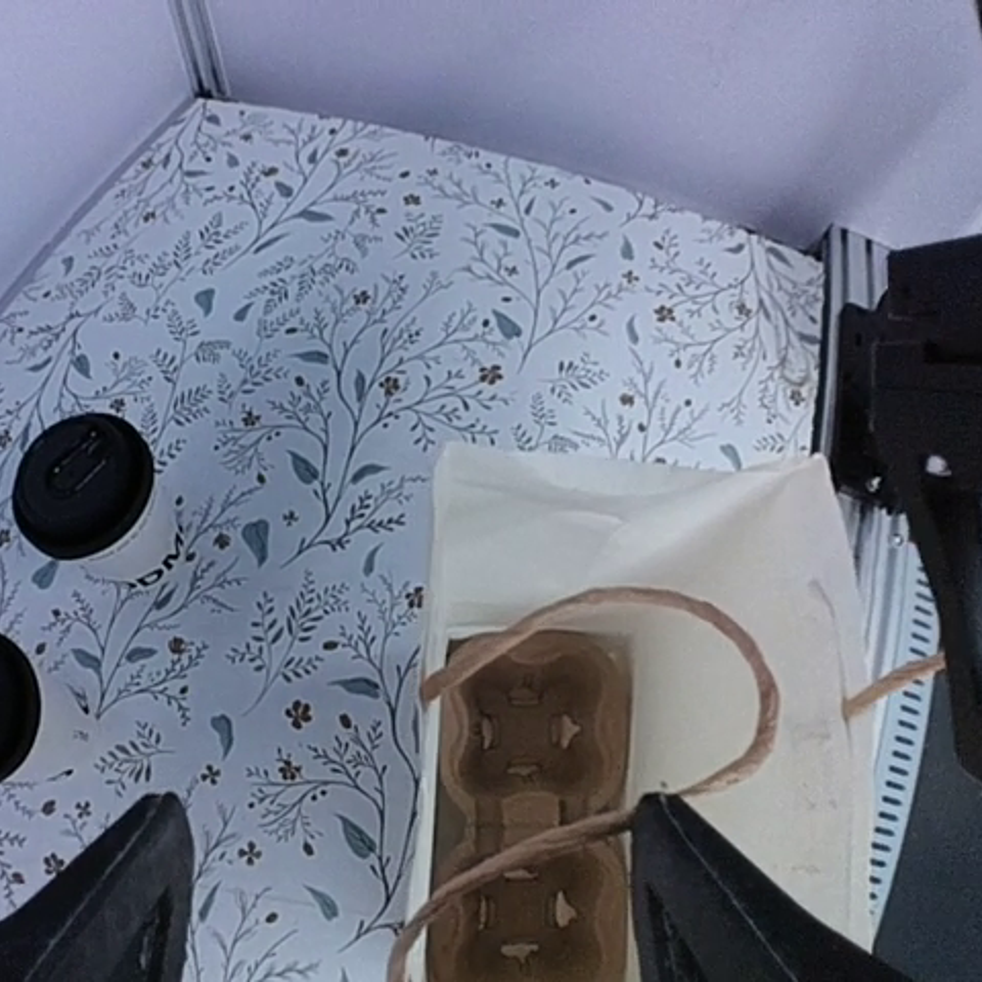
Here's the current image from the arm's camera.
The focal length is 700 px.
How far in front of the end effector tip, along its axis, is the brown cup carrier at (547, 788)? Tell me briefly. Answer: About 7.3 inches.
how far is the brown cup carrier at (547, 788) off the gripper centerline, left or right? Tell me briefly. Answer: Should be 3.0 inches to the right.
